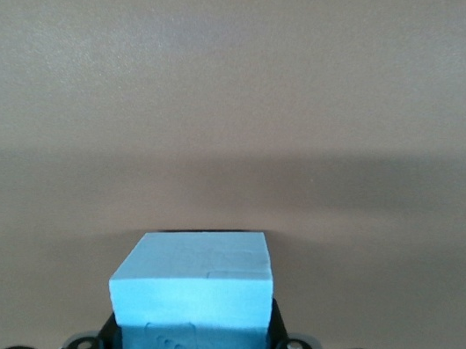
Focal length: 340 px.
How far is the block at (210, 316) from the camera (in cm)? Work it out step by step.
True size ~ 5.7 cm
Endpoints: (116, 316), (269, 316)
Apparent size = 269 - 116 = 153 px
Distance from the camera = focal length * true size / apparent size = 340 * 5.7 / 153 = 12.7 cm
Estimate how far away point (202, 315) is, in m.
0.13
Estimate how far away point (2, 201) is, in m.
0.19
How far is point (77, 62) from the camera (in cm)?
16.8
